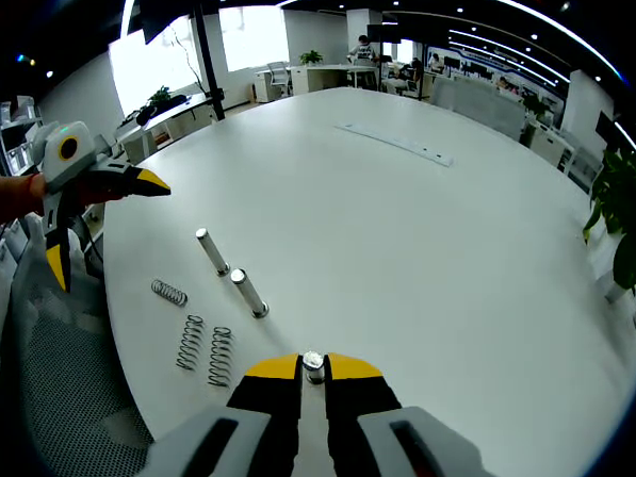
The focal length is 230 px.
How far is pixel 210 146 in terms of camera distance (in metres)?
0.506

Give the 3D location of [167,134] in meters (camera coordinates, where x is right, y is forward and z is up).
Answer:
(-2.898, 3.336, 2.077)

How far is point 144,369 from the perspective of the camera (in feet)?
0.476

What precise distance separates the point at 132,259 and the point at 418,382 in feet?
1.253

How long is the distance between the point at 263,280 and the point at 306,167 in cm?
22.4

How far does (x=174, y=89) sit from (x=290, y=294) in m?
4.733

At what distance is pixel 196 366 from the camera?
15.5 centimetres

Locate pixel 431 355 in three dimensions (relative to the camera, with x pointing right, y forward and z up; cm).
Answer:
(9.7, 15.4, -9.7)

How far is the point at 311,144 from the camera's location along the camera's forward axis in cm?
43.9

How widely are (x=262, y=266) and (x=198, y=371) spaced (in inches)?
4.93

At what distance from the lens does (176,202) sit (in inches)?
13.22

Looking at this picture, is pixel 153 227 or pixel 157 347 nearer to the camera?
pixel 157 347

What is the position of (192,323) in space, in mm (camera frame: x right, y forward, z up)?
(-123, 185, -82)

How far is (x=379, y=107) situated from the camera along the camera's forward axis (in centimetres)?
67.0

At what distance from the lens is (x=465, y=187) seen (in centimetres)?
31.8

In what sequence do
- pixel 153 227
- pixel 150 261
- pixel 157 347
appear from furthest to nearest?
1. pixel 153 227
2. pixel 150 261
3. pixel 157 347

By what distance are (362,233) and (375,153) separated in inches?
8.62

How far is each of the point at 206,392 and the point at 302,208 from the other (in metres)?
0.239

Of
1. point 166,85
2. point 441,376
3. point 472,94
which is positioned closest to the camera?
point 441,376

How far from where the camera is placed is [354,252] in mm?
236

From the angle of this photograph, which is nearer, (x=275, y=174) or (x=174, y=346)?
(x=174, y=346)

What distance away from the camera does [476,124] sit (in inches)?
25.23
